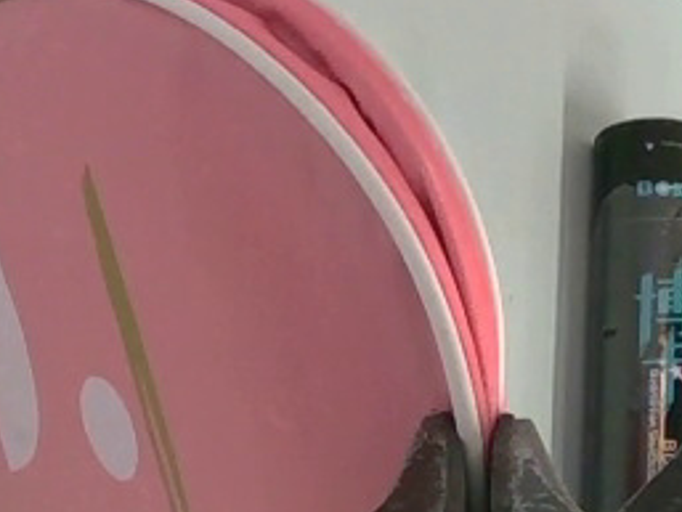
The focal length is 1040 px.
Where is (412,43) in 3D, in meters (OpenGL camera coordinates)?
(0.035, 0.099, -0.491)

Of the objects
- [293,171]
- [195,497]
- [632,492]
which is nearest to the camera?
[293,171]

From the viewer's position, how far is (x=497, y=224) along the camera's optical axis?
1.716 ft

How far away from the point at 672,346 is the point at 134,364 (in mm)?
388

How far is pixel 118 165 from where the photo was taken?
0.596 ft

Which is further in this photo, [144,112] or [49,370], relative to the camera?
[49,370]

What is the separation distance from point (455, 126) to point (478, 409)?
0.386 meters

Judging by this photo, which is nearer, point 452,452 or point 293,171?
point 452,452

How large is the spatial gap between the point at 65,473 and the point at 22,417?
18 mm

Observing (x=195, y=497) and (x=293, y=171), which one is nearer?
(x=293, y=171)

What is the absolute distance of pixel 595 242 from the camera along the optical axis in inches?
22.09

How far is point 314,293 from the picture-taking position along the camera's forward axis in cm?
15.6

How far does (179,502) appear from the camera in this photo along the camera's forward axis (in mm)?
199

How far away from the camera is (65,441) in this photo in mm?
232

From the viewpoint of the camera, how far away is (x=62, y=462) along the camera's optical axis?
0.776ft

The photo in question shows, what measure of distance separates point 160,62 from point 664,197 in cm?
42.7

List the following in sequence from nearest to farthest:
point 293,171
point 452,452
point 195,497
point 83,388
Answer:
point 452,452 → point 293,171 → point 195,497 → point 83,388

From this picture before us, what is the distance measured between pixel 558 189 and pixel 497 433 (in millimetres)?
448

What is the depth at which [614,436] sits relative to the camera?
1.715ft

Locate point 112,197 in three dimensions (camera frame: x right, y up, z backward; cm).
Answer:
(-3.8, 1.0, -18.6)

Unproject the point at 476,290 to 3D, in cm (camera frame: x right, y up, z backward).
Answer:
(1.8, -0.5, -13.8)

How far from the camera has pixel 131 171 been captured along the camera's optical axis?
17.9cm

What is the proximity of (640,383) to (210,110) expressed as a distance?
41.0 centimetres
